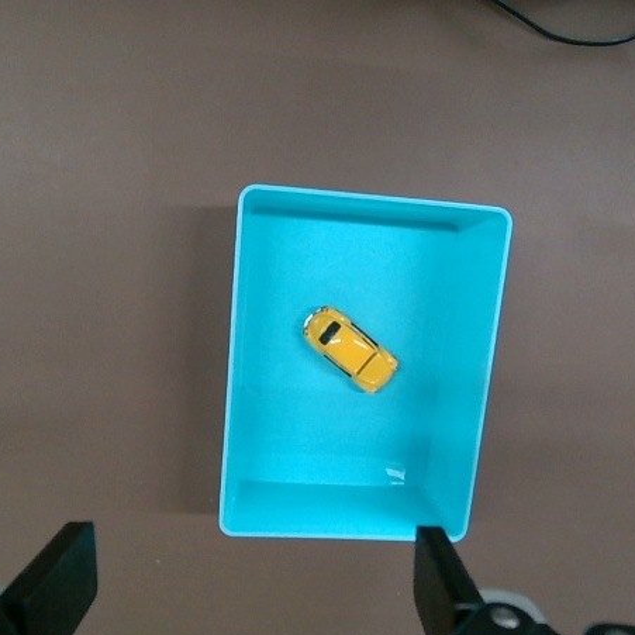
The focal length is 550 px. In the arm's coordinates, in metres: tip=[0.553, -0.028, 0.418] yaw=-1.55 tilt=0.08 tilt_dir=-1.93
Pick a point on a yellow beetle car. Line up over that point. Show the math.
Yellow beetle car: at (331, 331)
Where the gripper would land: (254, 340)
Error right in the image ≈ 0.076 m
Error up in the image ≈ 0.013 m
Image right, in the arm's axes = (cos(yaw), sin(yaw)) = (cos(-1.55), sin(-1.55)) = (0.021, -1.000)
Image up, in the arm's axes = (-sin(yaw), cos(yaw)) = (1.000, 0.021)
Move = error right · image right + error up · image up = 0.076 · (0.021, -1.000) + 0.013 · (1.000, 0.021) = (0.015, -0.076) m
Target = tip + move = (0.553, -0.028) + (0.015, -0.076) = (0.568, -0.104) m
Distance to move = √(0.015² + (-0.076)²) = 0.077 m
Already lined up (within 0.02 m)? 0.077 ≥ 0.02, so no
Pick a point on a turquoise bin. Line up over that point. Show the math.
Turquoise bin: at (328, 458)
Where the gripper would land: (254, 340)
Error right in the image ≈ 0.079 m
Error up in the image ≈ -0.134 m
Image right, in the arm's axes = (cos(yaw), sin(yaw)) = (cos(-1.55), sin(-1.55)) = (0.021, -1.000)
Image up, in the arm's axes = (-sin(yaw), cos(yaw)) = (1.000, 0.021)
Move = error right · image right + error up · image up = 0.079 · (0.021, -1.000) + (-0.134) · (1.000, 0.021) = (-0.132, -0.082) m
Target = tip + move = (0.553, -0.028) + (-0.132, -0.082) = (0.421, -0.110) m
Distance to move = √((-0.132)² + (-0.082)²) = 0.155 m
Already lined up (within 0.02 m)? 0.155 ≥ 0.02, so no
